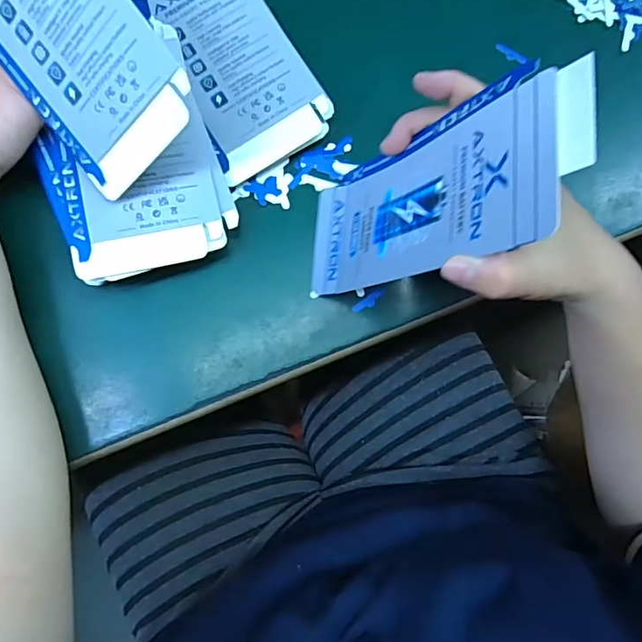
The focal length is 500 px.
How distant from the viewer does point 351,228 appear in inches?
12.94

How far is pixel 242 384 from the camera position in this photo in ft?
1.083

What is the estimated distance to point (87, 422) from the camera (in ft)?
1.038

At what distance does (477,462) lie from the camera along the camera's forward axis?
1.406ft

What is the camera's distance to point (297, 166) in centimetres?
35.0

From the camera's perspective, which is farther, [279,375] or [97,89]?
[279,375]

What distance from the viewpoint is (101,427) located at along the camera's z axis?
0.318 m

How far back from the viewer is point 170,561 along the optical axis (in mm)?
427

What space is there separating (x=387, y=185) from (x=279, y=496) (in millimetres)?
299

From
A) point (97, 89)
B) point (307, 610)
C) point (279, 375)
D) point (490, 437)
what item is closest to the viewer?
point (307, 610)

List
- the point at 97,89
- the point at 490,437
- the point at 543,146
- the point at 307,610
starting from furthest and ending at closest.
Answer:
the point at 490,437 → the point at 97,89 → the point at 307,610 → the point at 543,146

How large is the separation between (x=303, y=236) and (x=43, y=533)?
0.229m

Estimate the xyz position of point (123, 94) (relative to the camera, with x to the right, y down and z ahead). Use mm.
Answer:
(-107, -123, 274)

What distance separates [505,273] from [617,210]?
0.211 metres

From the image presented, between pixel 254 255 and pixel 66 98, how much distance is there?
5.55 inches

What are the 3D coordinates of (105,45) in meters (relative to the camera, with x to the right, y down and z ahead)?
(-0.114, -0.146, 0.268)

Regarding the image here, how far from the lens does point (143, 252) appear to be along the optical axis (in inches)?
12.07

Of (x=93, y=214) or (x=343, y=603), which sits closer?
(x=343, y=603)

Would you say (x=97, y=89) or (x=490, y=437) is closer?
(x=97, y=89)

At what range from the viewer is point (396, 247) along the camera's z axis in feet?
0.943

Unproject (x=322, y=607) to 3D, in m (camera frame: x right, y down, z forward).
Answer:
(0.001, 0.141, 0.251)

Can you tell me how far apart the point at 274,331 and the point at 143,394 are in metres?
0.093

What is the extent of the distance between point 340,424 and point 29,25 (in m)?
0.374
